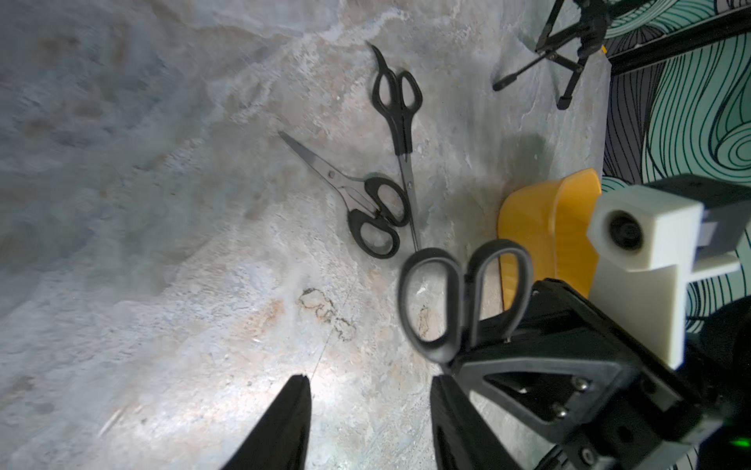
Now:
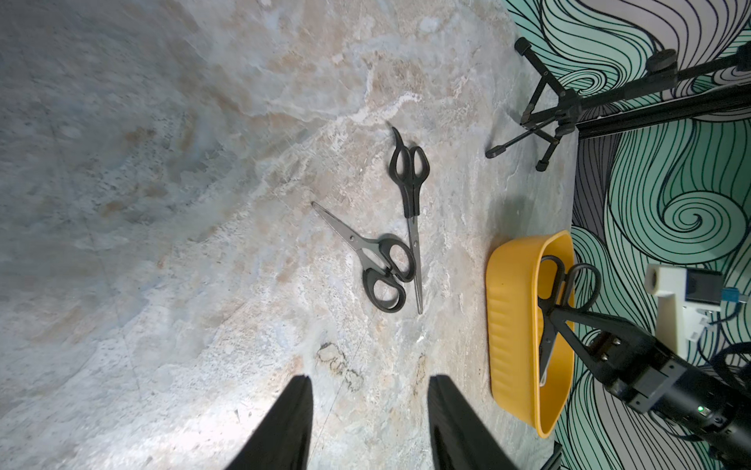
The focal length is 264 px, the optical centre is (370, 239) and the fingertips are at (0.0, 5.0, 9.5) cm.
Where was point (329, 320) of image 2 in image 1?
[311, 264]
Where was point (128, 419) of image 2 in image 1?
[87, 355]
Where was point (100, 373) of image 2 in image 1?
[48, 305]
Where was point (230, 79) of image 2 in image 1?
out of view
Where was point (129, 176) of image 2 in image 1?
[53, 92]
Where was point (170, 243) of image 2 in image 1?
[112, 170]
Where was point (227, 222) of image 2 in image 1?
[178, 150]
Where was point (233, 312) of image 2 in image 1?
[196, 250]
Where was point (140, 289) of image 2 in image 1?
[83, 219]
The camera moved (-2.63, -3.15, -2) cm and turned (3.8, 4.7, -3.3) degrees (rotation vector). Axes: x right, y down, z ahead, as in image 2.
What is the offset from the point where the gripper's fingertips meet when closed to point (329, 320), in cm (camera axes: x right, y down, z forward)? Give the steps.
In image 1: (311, 264)
Lens distortion: small
With the camera's turn undone = (311, 264) rotated by (-3.8, -4.7, 3.3) degrees = (285, 278)
Shift in x = 285 - 329 = -44 px
Pixels from centre = 285 - 370 = -85 px
Depth = (focal length * move right - pixels from centre * move ahead) / shift = (264 * (-2.63) - (-85) * (-2)) / (-44) = (-694.32 - 170) / (-44) = -864.32 / (-44) = 19.6 cm
Right of the camera: about -3.0 cm
Down from the camera: about 5.6 cm
Offset = (right, down, depth) - fingertips = (-3.0, 5.6, 19.6) - (0.0, 5.0, 9.5) = (-3.0, 0.6, 10.1) cm
Would the fingertips close on that exact spot? no
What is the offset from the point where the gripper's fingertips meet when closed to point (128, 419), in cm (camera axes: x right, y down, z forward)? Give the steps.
In image 1: (87, 355)
Lens distortion: small
With the camera's turn undone = (87, 355) rotated by (-3.8, -4.7, 3.3) degrees = (17, 370)
Shift in x = 17 - 128 = -111 px
Pixels from centre = 17 - 370 = -353 px
Depth = (focal length * move right - pixels from centre * move ahead) / shift = (264 * (-2.63) - (-353) * (-2)) / (-111) = (-694.32 - 706) / (-111) = -1400.32 / (-111) = 12.6 cm
Right of the camera: about -11.6 cm
Down from the camera: about 8.1 cm
Offset = (right, down, depth) - fingertips = (-11.6, 8.1, 12.6) - (0.0, 5.0, 9.5) = (-11.6, 3.1, 3.1) cm
Would the fingertips close on that exact spot? no
